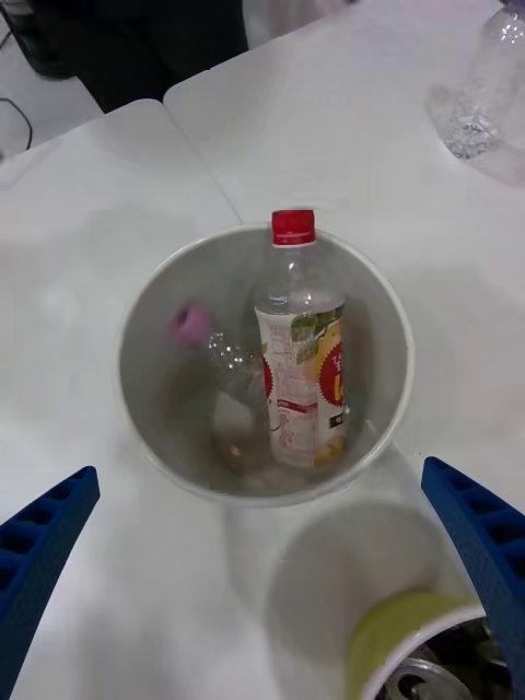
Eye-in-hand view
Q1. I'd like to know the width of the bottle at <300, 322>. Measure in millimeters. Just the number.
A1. 59

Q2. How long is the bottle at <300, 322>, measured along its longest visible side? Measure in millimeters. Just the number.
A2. 202

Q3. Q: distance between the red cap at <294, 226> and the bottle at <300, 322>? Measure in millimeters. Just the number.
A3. 66

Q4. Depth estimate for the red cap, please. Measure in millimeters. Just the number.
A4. 297

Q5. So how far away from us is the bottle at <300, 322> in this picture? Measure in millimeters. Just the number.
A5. 306

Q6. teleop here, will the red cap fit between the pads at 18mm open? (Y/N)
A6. N

